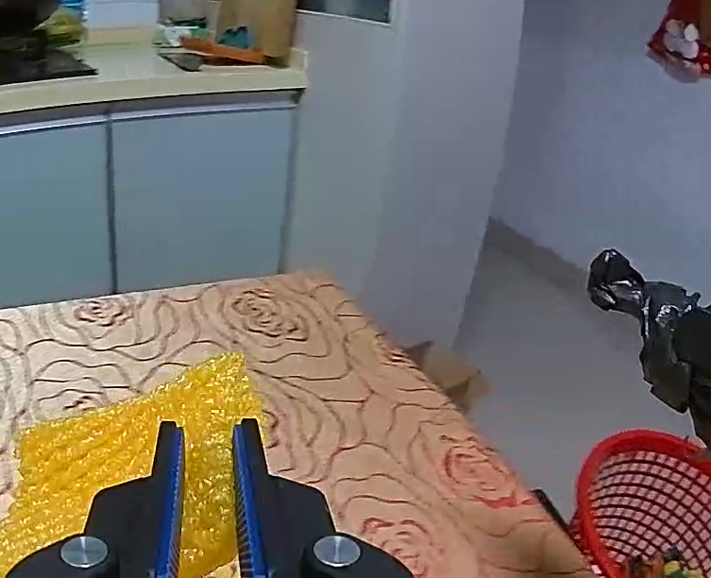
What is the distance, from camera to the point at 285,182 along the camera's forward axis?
118.4 centimetres

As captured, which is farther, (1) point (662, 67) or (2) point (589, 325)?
(2) point (589, 325)

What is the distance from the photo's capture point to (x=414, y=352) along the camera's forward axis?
1.27m

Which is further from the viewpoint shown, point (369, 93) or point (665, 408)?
point (665, 408)

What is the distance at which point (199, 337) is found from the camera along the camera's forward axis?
1.500 ft

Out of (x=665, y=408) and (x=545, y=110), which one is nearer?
(x=665, y=408)

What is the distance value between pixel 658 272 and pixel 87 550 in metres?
2.26

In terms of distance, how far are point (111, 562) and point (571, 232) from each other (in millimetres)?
2407

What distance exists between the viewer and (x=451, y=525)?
337mm

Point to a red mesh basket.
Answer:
[673,539]

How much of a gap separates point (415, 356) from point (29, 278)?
81.0cm

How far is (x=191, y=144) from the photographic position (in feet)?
3.31

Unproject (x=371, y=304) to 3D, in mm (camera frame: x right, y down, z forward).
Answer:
(31, 29, 1118)

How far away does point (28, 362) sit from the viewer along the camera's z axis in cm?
38.6

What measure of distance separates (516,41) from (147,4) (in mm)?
936

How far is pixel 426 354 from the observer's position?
129.3 cm

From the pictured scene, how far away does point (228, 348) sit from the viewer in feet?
1.49

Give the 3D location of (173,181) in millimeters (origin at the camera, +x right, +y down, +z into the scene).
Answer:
(-330, -200, 1022)
